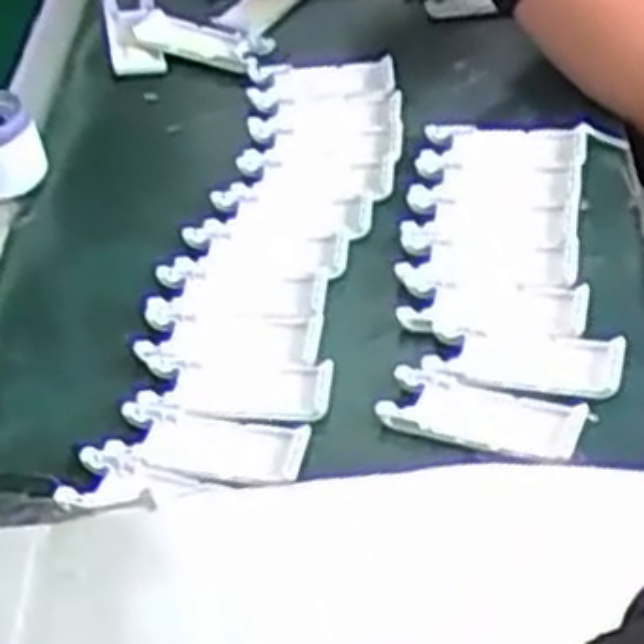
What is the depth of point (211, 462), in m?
0.713
